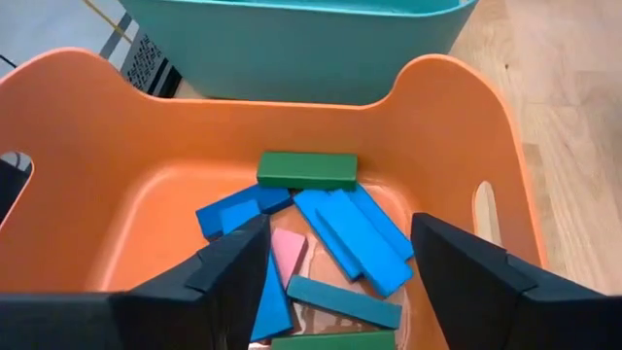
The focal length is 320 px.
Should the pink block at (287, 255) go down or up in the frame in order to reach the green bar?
up

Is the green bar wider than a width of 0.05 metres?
nope

